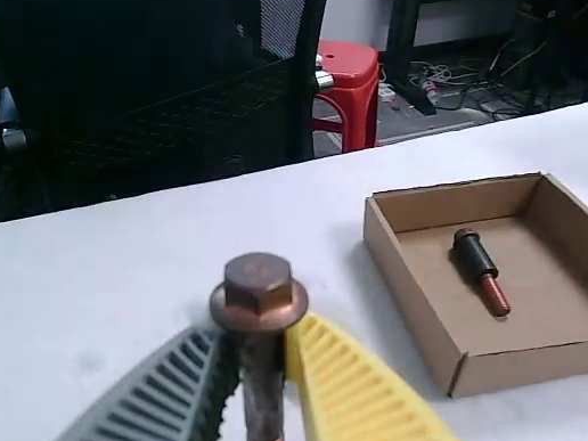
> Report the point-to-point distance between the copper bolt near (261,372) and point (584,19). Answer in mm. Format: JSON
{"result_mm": 2358}
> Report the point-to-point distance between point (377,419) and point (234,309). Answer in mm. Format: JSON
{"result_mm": 40}
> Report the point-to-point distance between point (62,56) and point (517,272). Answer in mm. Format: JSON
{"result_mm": 604}
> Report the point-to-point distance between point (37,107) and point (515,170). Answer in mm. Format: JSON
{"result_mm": 611}
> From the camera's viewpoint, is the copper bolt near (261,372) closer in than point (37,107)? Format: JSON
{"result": true}
